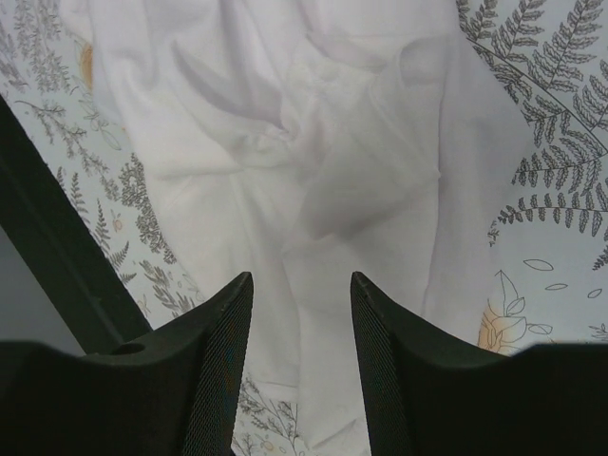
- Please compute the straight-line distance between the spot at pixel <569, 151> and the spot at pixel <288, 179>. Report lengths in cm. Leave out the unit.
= 12.6
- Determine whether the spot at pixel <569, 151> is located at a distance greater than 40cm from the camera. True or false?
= false
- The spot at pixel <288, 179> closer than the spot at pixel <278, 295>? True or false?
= true
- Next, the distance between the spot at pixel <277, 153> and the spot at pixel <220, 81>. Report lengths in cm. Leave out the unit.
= 4.1
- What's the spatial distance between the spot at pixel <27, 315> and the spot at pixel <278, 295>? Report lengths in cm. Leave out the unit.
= 35.0
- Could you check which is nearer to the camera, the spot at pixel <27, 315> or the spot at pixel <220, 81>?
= spot at pixel <220, 81>
